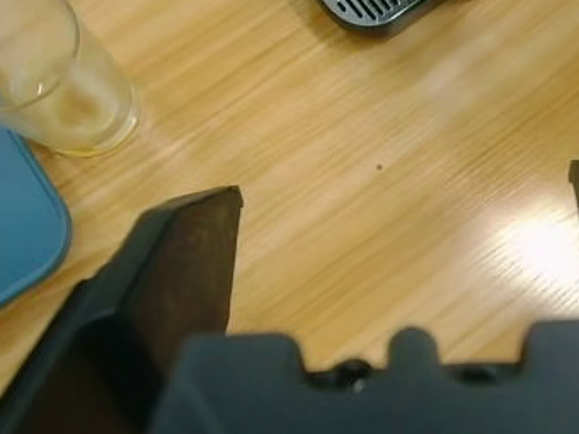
Range to the spot at (344, 305)? Measure in centimetres. Round it. Answer: 31 cm
Tell me which of the spot at (85, 293) and the spot at (561, 16) sits nearer to the lens. Answer: the spot at (85, 293)
For this image, determine the depth of the spot at (518, 239). Measure in centimetres. Round it. Answer: 31 cm
Along the viewing direction, how far away is the spot at (181, 271)? Measure in centimetres. Round it. Answer: 10 cm
Is the spot at (516, 172) in excess of 20 cm from the lens? Return a boolean. Answer: true
Report the depth value at the spot at (249, 53). Measure in centimetres. Round it. Answer: 35 cm
distance the spot at (249, 53) and the spot at (344, 305)
Measure in centimetres. Round it. Answer: 18 cm
